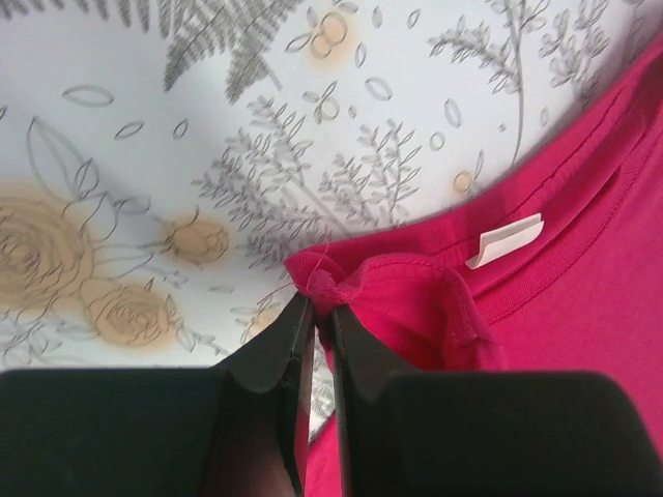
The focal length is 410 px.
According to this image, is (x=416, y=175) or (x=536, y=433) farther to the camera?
(x=416, y=175)

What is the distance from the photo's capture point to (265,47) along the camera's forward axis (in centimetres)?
12.4

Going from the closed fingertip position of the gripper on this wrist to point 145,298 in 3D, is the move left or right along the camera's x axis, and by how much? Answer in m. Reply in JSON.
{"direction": "left", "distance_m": 0.064}

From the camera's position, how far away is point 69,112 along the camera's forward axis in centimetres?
11.7

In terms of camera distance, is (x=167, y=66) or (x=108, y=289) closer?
(x=167, y=66)

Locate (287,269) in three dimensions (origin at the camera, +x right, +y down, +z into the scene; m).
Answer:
(-0.014, 0.007, 0.161)

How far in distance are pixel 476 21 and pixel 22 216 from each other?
0.533ft

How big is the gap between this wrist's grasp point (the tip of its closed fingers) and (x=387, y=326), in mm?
40

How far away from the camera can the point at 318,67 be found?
0.131m

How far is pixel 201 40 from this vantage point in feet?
0.388

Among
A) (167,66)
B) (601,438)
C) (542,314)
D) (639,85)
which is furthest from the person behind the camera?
(542,314)

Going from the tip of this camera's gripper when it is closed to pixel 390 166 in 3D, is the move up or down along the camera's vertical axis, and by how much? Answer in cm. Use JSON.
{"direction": "up", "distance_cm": 5.0}

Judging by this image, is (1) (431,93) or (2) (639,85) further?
(2) (639,85)

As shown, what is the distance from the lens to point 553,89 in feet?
0.519

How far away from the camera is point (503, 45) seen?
0.145 metres

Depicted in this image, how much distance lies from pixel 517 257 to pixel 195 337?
149 mm

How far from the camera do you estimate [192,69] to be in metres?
0.121

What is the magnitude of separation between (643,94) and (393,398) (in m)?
0.198

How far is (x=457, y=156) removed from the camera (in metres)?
0.160

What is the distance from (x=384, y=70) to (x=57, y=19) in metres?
0.096

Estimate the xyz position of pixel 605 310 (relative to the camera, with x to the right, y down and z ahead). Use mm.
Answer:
(169, 35, 241)

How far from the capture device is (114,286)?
144mm

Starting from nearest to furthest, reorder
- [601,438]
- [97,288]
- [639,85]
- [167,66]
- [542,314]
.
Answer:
[601,438]
[167,66]
[97,288]
[639,85]
[542,314]

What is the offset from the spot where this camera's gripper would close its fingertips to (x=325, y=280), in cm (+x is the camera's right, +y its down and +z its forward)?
(0.2, -0.8, 0.3)

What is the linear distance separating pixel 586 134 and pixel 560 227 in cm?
4.2

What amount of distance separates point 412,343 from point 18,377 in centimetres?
16.3

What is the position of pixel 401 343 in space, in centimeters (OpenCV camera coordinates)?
(3.4, 4.0, 17.8)
